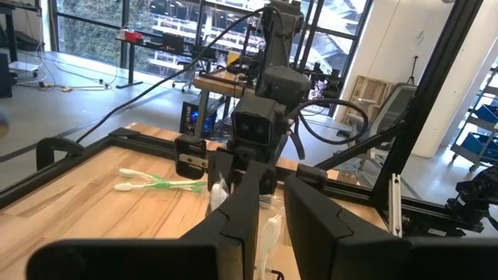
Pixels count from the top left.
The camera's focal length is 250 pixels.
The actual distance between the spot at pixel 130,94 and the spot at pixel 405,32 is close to 4.28 metres.
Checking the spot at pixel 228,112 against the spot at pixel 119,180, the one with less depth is the spot at pixel 119,180.
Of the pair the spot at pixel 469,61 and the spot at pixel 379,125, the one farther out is the spot at pixel 469,61.
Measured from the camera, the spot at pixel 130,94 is 3.98 metres away.
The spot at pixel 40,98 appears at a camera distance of 3.06 metres.
